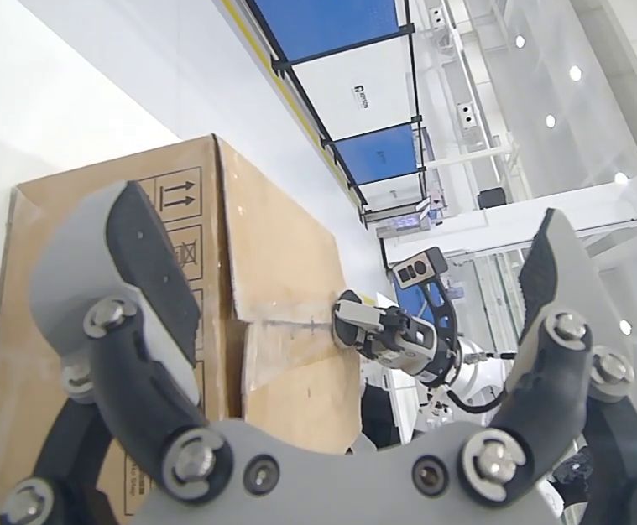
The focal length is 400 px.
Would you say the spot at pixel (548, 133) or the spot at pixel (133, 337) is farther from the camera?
spot at pixel (548, 133)
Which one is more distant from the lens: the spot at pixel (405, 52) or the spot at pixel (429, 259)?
spot at pixel (405, 52)
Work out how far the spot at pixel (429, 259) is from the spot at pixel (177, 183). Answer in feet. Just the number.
1.1
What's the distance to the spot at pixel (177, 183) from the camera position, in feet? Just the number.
0.9
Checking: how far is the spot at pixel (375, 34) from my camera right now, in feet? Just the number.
9.2
